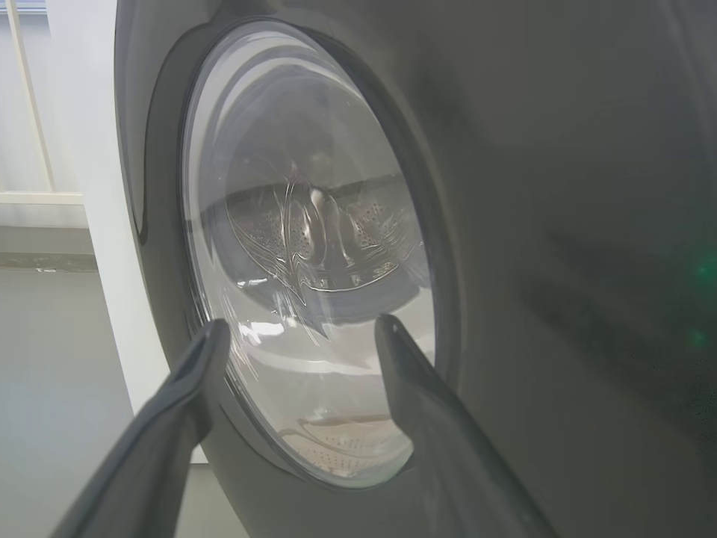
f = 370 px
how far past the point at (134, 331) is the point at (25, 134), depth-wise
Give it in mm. by 486 mm
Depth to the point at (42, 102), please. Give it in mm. 897 mm from the camera.
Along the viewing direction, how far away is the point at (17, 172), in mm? Around 966 mm.
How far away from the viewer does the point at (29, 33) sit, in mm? I'd say 814 mm.
